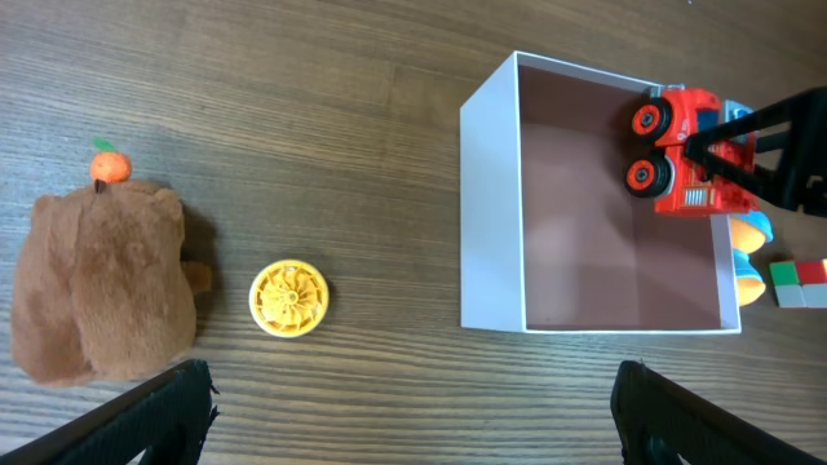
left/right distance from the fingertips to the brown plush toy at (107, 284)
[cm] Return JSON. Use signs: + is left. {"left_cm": 14.5}
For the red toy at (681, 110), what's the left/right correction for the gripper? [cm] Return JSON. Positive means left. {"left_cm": -19.9}
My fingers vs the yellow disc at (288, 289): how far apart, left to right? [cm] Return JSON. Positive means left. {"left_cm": 8.2}
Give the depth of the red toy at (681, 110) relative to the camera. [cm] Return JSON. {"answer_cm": 31.0}
